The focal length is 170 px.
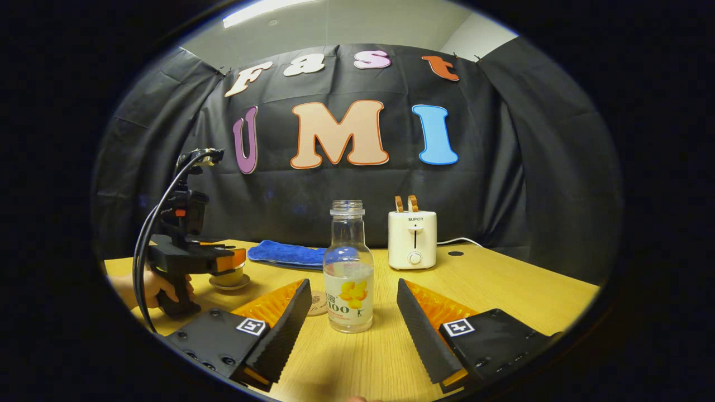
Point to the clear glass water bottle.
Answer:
[348,268]

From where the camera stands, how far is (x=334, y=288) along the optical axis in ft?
0.554

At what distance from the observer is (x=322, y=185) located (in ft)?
1.973

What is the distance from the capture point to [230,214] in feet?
2.065

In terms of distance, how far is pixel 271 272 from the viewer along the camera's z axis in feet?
1.210

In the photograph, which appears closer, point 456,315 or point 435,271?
point 456,315

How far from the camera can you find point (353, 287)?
16.6 centimetres

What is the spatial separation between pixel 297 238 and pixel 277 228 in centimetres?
9.8

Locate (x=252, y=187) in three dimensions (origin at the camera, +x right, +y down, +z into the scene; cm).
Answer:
(-44.6, -13.1, 60.3)

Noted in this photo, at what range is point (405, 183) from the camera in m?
0.593

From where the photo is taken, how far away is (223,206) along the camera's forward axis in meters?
0.607

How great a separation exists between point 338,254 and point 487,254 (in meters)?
0.567

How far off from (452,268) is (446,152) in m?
0.484

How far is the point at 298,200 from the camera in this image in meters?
0.614

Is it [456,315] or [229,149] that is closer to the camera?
[456,315]

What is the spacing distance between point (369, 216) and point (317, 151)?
0.338m

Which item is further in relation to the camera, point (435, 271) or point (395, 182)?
point (395, 182)

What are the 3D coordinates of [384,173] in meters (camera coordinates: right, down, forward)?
(0.096, -0.165, 0.589)
